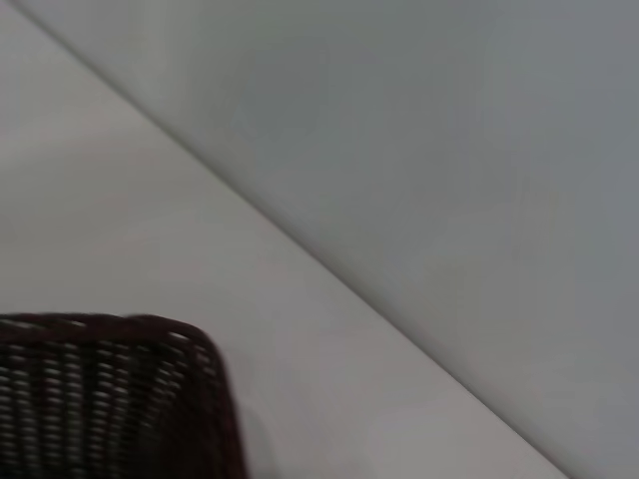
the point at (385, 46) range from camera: 16 in.
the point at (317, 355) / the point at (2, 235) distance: 10 in.
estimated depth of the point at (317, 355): 18 in.
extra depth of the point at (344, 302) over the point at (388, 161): 3 in.
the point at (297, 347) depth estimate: 18 in.
